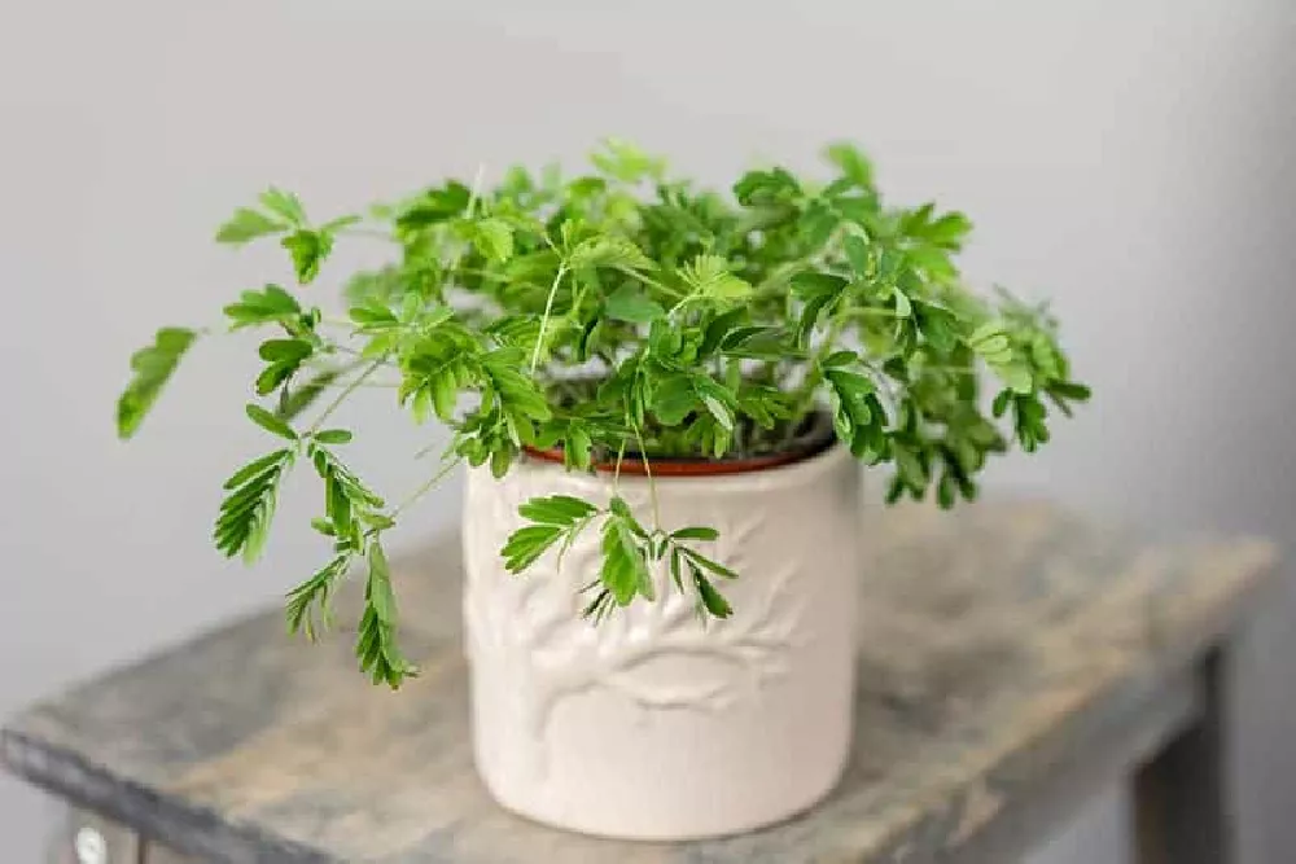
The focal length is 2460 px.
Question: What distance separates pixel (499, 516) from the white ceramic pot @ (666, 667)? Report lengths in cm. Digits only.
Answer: 7.7

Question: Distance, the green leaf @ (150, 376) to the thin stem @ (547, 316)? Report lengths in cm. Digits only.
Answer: 13.8

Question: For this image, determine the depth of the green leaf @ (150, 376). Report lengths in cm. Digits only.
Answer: 79.9

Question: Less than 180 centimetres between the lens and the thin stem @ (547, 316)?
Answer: Yes.

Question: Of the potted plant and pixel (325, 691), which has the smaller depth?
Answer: potted plant

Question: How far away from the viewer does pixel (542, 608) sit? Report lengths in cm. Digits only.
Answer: 82.8

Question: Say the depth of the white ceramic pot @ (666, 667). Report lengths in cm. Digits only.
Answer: 81.9

